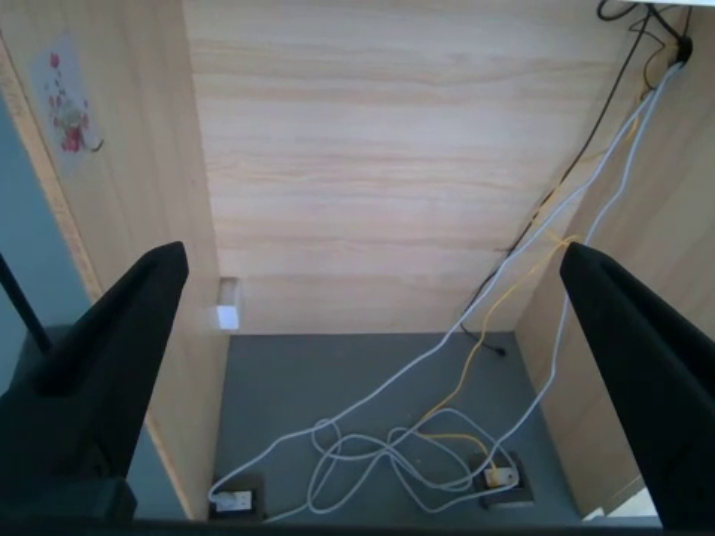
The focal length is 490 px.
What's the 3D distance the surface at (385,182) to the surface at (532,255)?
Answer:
~0.405 metres
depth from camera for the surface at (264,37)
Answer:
~0.744 metres
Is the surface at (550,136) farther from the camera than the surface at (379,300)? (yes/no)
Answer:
No
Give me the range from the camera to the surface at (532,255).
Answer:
~1.132 metres
